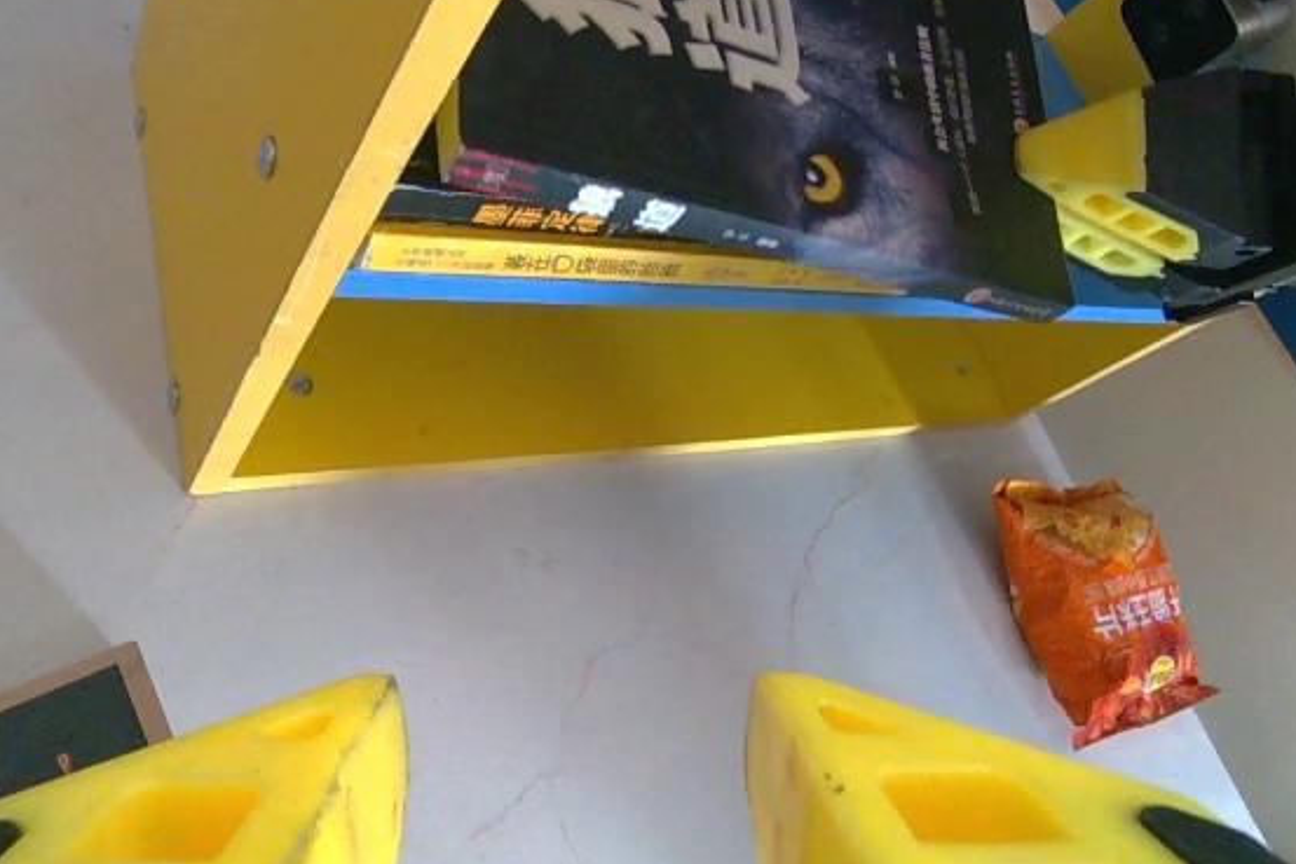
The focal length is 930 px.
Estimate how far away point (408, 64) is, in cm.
16.8
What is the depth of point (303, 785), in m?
0.069
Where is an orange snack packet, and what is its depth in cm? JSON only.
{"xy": [1093, 588], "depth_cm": 48.7}
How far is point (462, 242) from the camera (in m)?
0.224
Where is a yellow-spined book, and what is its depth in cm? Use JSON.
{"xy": [397, 249], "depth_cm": 21.9}
